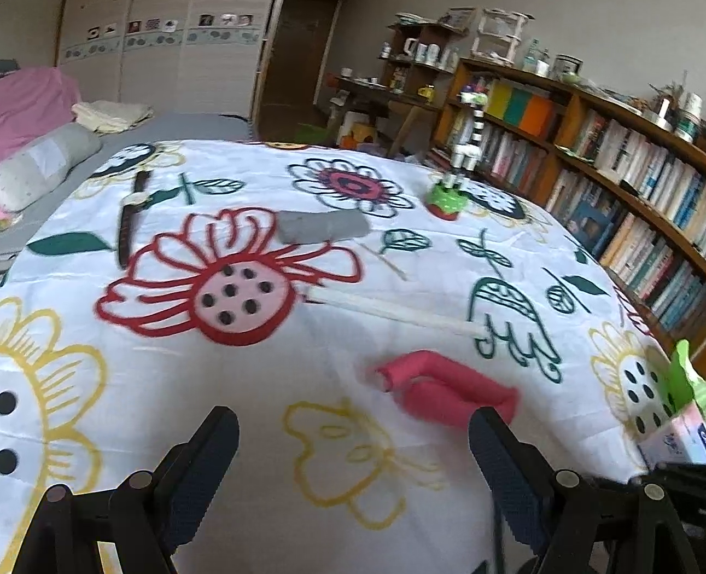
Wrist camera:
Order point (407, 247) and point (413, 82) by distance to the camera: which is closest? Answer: point (407, 247)
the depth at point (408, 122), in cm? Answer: roughly 165.1 centimeters
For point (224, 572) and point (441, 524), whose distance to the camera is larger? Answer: point (441, 524)
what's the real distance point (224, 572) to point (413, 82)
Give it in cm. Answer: roughly 245.7 centimeters
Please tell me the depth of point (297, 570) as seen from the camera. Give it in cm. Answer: roughly 10.4 centimeters
